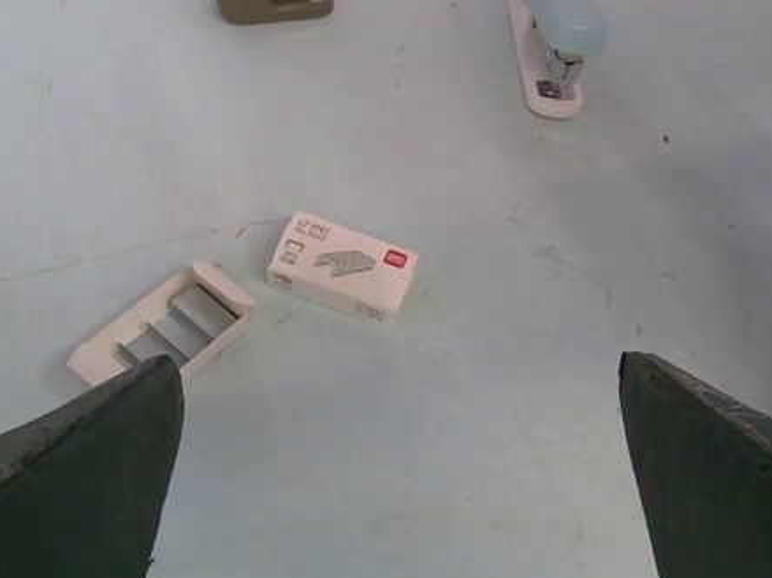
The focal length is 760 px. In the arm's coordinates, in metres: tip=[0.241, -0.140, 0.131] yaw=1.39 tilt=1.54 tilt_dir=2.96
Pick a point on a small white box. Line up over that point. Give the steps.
Small white box: at (335, 264)
Where the gripper would land: (346, 569)
Offset right in the picture ≈ -0.012 m
Offset up in the picture ≈ 0.112 m
Picture right, in the arm's axes = (cos(yaw), sin(yaw)) = (cos(1.39), sin(1.39)) = (0.180, 0.984)
Picture up, in the arm's axes = (-sin(yaw), cos(yaw)) = (-0.984, 0.180)
Move = offset right × picture right + offset up × picture up = -0.012 × (0.180, 0.984) + 0.112 × (-0.984, 0.180) = (-0.112, 0.008) m
Target = tip + move = (0.241, -0.140) + (-0.112, 0.008) = (0.129, -0.132) m
Distance to move = √((-0.112)² + 0.008²) = 0.112 m
Lined up to begin with (within 0.02 m)? 0.112 ≥ 0.02, so no
